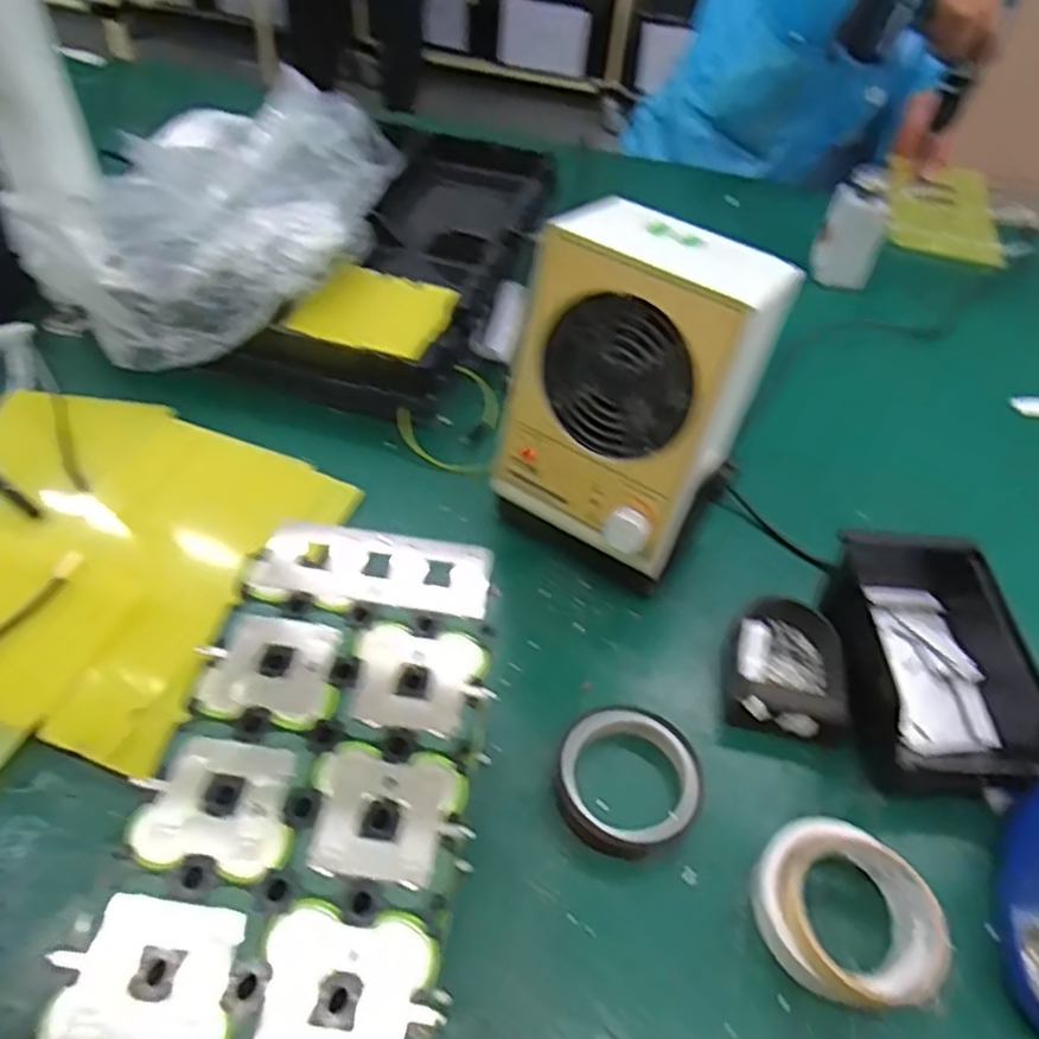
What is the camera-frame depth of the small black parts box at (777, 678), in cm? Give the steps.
Opposite edges: (787, 598), (788, 734)
Actual size across the line of sight ≈ 9.7 cm
Apparent size = √((788 - 787)² + (734 - 598)²) = 136 px
Focal length ≈ 780 px
Depth = focal length × actual size / apparent size = 780 × 9.7 / 136 = 55.6 cm
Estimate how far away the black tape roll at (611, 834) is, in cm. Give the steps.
Opposite edges: (628, 707), (628, 859)
Actual size across the line of sight ≈ 9.8 cm
Apparent size = 859 - 707 = 152 px
Depth = focal length × actual size / apparent size = 780 × 9.8 / 152 = 50.3 cm
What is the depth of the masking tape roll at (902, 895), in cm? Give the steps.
Opposite edges: (752, 913), (944, 913)
Actual size across the line of sight ≈ 11.1 cm
Apparent size = 944 - 752 = 192 px
Depth = focal length × actual size / apparent size = 780 × 11.1 / 192 = 45.1 cm
